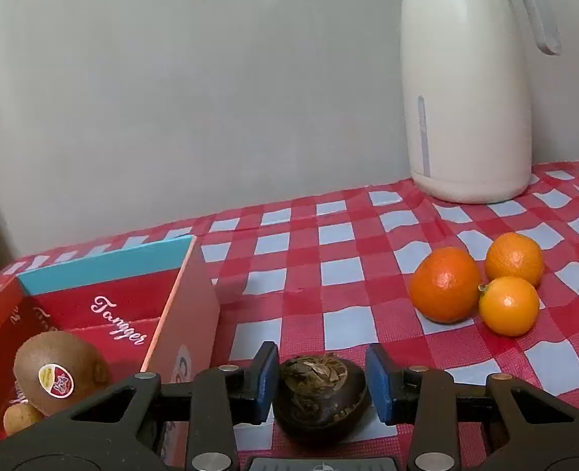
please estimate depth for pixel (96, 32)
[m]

Close to 0.394 metres.

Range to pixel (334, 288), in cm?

25.5 centimetres from the camera.

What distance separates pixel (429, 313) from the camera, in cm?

19.3 centimetres, roughly.

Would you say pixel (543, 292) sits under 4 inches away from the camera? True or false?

False.

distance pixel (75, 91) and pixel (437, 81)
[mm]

It comes to 439 millimetres.

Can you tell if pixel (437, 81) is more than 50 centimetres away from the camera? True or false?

False.

